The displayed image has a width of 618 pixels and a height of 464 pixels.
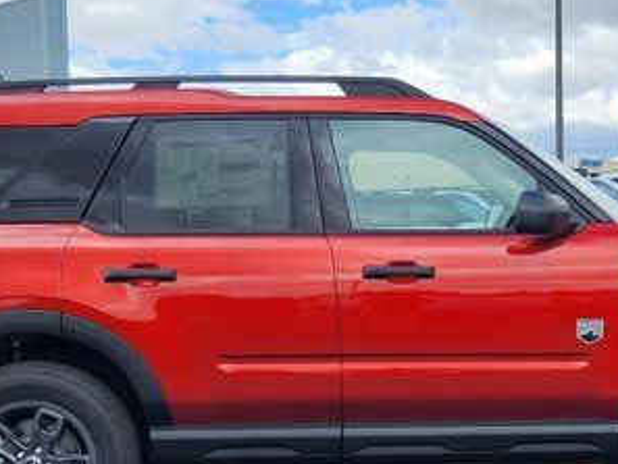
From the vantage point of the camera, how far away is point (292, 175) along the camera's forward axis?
5506 millimetres

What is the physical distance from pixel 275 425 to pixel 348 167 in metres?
1.09

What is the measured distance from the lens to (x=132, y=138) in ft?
18.3

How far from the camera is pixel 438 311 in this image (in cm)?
527

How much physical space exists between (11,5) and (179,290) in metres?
45.7

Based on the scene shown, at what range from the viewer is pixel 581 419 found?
533cm

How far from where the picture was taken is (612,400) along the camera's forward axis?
5.30 meters

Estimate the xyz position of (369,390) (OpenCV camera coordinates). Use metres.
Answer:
(0.24, 0.62, 5.30)

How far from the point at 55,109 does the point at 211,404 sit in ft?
4.47

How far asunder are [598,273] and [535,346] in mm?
383

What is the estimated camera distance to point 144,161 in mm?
5547

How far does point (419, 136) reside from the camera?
559 cm

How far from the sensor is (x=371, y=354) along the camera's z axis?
5292mm

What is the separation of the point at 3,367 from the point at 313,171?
146cm

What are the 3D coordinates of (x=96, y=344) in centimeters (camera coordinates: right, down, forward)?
(-83, 44, 534)

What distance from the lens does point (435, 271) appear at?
528 cm

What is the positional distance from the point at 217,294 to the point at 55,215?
747 millimetres

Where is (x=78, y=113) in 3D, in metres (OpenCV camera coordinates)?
(-0.93, -0.48, 5.59)
